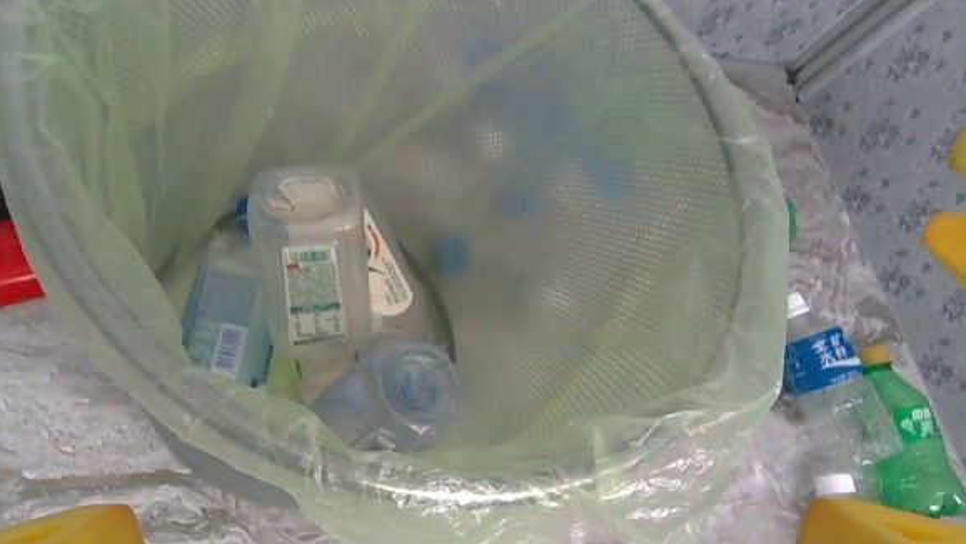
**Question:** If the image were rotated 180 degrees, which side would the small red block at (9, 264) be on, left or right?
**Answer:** right

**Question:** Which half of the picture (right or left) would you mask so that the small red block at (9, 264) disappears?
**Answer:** left

